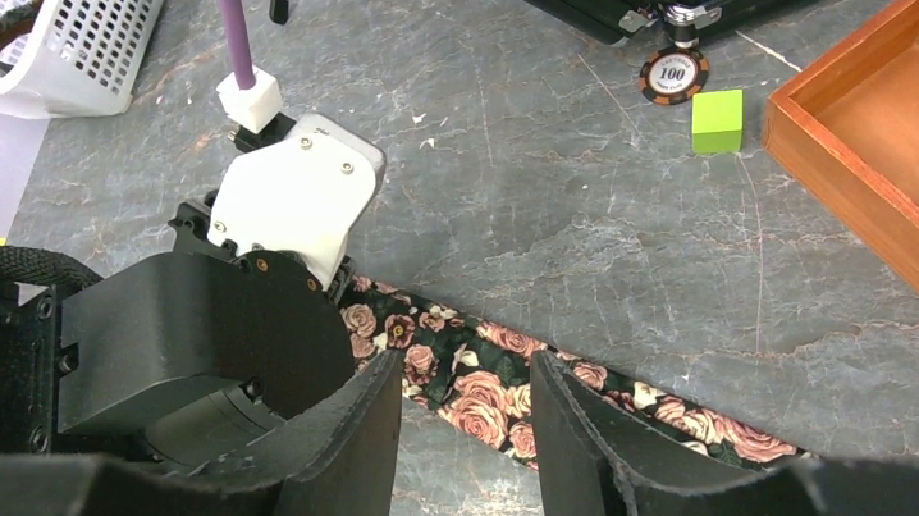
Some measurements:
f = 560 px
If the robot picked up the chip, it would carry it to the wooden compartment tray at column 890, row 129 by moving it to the right in the frame.
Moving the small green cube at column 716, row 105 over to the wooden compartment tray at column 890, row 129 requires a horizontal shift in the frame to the right.
